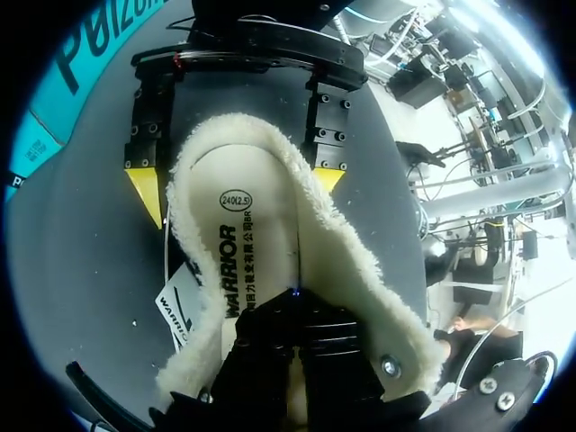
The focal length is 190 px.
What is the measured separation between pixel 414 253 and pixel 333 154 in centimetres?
15.9

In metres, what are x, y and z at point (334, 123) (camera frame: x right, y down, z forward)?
(0.022, -0.053, 0.091)

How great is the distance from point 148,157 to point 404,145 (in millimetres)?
970

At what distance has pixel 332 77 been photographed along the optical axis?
0.258ft

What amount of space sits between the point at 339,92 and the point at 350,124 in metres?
0.10

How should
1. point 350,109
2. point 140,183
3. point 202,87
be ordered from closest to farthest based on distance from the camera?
point 140,183, point 202,87, point 350,109

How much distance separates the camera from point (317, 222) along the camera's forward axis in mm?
85

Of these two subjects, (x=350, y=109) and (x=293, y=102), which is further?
(x=350, y=109)

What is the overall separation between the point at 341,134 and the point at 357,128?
4.12 inches

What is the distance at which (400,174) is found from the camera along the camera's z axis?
190mm

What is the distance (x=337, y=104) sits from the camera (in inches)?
3.50

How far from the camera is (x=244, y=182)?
96 millimetres

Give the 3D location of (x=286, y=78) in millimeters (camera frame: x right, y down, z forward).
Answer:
(-8, -147, 155)

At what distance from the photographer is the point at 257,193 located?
9.8 centimetres

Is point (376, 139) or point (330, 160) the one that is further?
point (376, 139)

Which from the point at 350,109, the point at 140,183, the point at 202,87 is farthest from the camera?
the point at 350,109

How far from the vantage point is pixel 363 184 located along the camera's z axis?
16.5 centimetres

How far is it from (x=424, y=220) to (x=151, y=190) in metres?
0.99

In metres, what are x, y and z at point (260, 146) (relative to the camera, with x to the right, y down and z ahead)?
(-0.018, -0.040, 0.093)

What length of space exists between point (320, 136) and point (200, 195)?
69mm

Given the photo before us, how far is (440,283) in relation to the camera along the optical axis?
140.1 centimetres

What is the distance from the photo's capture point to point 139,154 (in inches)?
2.69

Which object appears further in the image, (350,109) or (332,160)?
(350,109)
